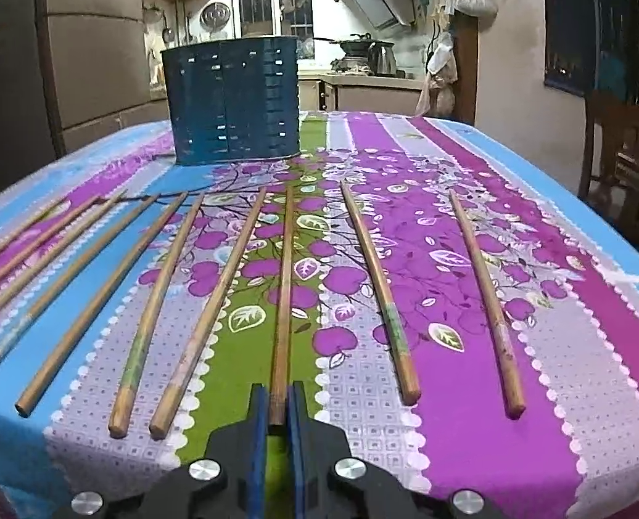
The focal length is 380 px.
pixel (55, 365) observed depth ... 5.2 in.
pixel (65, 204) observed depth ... 12.9 in.
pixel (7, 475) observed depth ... 4.5 in.
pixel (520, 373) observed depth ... 5.5 in.
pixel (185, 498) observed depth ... 2.4 in.
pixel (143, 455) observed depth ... 4.1 in.
